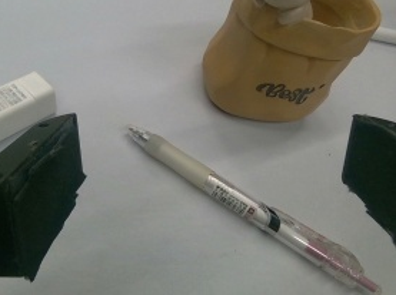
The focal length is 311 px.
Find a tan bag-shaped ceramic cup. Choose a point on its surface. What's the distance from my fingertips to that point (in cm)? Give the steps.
Where the fingertips would meet: pixel (207, 129), depth ≈ 11.2 cm
Tan bag-shaped ceramic cup: pixel (288, 53), depth ≈ 16.0 cm
Ahead = object depth − fingertip depth = 16.0 − 11.2 = 4.8 cm
Right of the fingertips ≈ 4.6 cm
Down from the fingertips ≈ -3.9 cm
Total distance = √(ahead² + right² + down²) = √(4.8² + 4.6² + (-3.9)²) = 7.7 cm
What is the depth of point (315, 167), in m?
0.192
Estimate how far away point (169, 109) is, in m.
0.199
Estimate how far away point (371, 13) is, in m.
0.170
